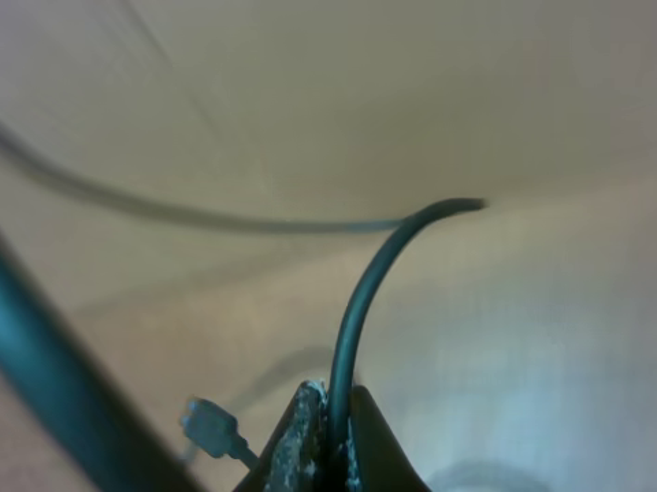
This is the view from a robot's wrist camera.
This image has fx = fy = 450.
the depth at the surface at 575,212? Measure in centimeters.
Around 39.3 centimeters
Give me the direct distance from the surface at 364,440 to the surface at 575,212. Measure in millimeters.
Around 396 millimeters
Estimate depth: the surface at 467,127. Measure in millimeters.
Around 347 millimeters
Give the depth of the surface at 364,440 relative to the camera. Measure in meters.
Around 0.068 meters
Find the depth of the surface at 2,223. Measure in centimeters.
Around 40.1 centimeters
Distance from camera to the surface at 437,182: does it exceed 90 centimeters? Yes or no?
No
